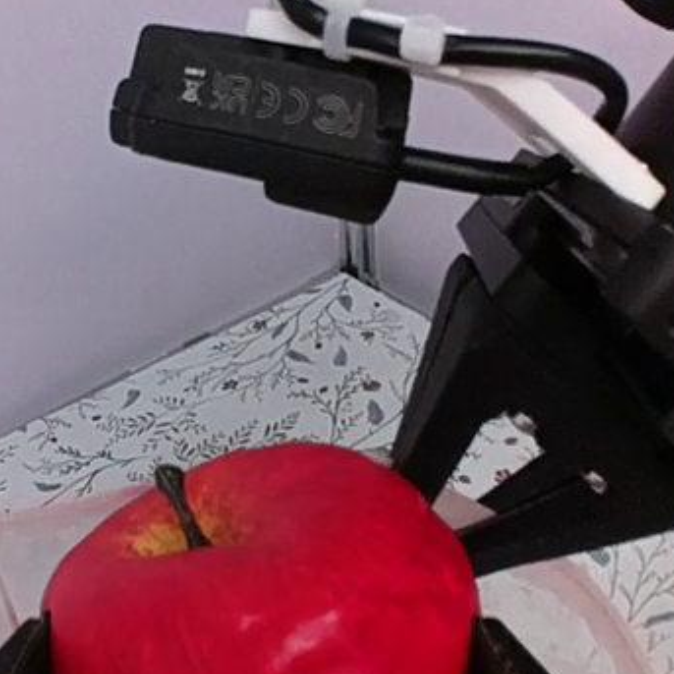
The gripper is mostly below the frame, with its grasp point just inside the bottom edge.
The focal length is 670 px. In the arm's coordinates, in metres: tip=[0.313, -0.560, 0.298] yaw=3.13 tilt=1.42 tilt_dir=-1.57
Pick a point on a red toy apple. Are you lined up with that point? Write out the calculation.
Red toy apple: at (264, 610)
Where the gripper would land, going straight down: (260, 655)
Error right in the picture: about 0.003 m
Error up in the picture: about -0.006 m (measured in the arm's xy plane; from this camera angle, the point appears above the landing spot)
Picture right, in the arm's axes = (cos(yaw), sin(yaw)) = (cos(3.13), sin(3.13)) = (-1.000, 0.012)
Picture up, in the arm's axes = (-sin(yaw), cos(yaw)) = (-0.012, -1.000)
Move = error right * picture right + error up * picture up = 0.003 * (-1.000, 0.012) + (-0.006) * (-0.012, -1.000) = (-0.003, 0.006) m
Goal = tip + move = (0.313, -0.560) + (-0.003, 0.006) = (0.310, -0.554) m
Length of the move = sqrt((-0.003)^2 + 0.006^2) = 0.007 m
Lined up (within 0.02 m)? 0.007 < 0.02, so yes
